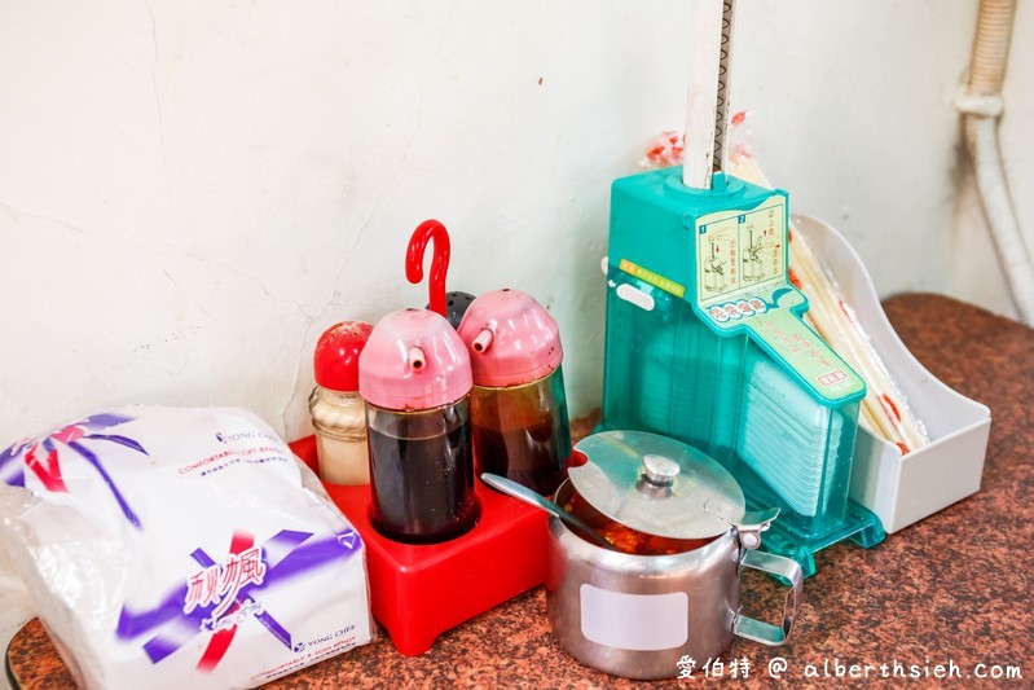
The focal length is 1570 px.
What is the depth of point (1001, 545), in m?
0.89
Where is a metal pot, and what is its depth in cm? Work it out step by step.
Position in the image: (658, 587)
Edges: (639, 434), (673, 675)
Size in pixels = sqrt((673 - 639)^2 + (675 - 434)^2) = 243 px
Actual size: about 12.1 cm
Depth = focal length * actual size / size in pixels = 1570 * 12.1 / 243 = 78.2 cm
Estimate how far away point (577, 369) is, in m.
1.01
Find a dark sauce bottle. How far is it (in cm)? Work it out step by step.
Position in the image: (418, 429)
Edges: (410, 310), (426, 543)
Size in pixels = sqrt((426 - 410)^2 + (543 - 310)^2) = 234 px
Actual size: about 11.8 cm
Depth = focal length * actual size / size in pixels = 1570 * 11.8 / 234 = 79.2 cm
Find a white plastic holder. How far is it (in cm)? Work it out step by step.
Position in the image: (924, 396)
Edges: (821, 220), (942, 508)
Size in pixels = sqrt((942 - 821)^2 + (508 - 220)^2) = 312 px
Actual size: about 18.1 cm
Depth = focal length * actual size / size in pixels = 1570 * 18.1 / 312 = 91.1 cm
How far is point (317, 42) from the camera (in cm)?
82.0
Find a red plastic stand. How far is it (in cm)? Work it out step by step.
Position in the image: (444, 566)
Edges: (366, 556), (545, 574)
Size in pixels = sqrt((545 - 366)^2 + (574 - 556)^2) = 180 px
Actual size: about 9.3 cm
Depth = focal length * actual size / size in pixels = 1570 * 9.3 / 180 = 81.1 cm
